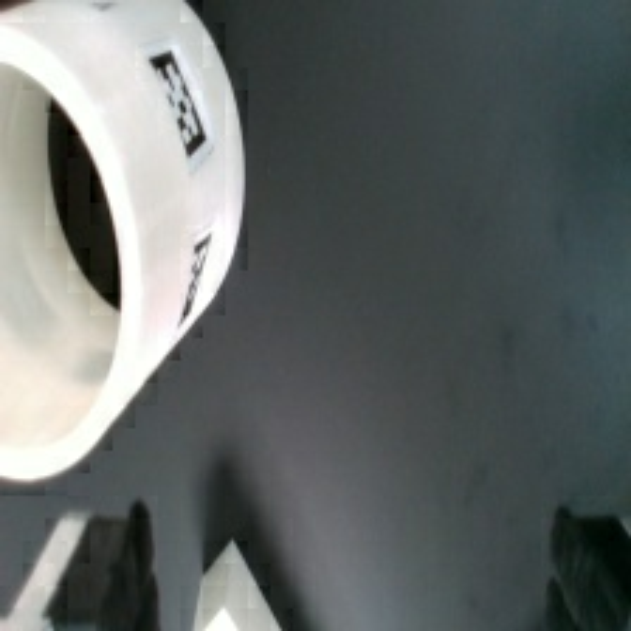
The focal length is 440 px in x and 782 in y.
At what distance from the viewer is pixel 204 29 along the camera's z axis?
18.4 cm

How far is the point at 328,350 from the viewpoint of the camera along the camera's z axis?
0.217 m

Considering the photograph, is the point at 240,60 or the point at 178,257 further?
the point at 240,60

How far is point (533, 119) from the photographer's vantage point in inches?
8.05

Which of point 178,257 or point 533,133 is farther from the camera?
point 533,133

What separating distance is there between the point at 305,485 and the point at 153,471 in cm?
7.6

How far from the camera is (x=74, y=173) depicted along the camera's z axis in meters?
0.193

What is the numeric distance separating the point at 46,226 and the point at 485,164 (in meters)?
0.191

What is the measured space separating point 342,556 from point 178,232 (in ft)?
0.486

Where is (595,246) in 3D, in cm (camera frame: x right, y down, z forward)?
(13.3, -1.7, 21.6)

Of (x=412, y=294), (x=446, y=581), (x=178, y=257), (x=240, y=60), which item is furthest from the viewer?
(x=446, y=581)

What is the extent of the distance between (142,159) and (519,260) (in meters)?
0.175

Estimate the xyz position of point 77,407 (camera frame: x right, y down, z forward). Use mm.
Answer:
(-71, 16, 131)

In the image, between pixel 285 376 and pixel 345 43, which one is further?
pixel 285 376

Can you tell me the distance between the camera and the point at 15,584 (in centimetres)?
22.8

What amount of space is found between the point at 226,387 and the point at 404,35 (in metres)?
0.123

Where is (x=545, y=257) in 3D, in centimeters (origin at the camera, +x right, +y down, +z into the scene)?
(10.9, -1.4, 21.6)

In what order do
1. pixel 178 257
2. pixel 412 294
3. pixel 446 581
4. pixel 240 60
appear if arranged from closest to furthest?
pixel 178 257
pixel 240 60
pixel 412 294
pixel 446 581

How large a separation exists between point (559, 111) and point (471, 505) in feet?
0.385

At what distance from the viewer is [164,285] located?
12.0cm

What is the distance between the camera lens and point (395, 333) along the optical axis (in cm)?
21.7

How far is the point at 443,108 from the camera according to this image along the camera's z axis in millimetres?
201

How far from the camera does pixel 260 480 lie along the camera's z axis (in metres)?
0.226
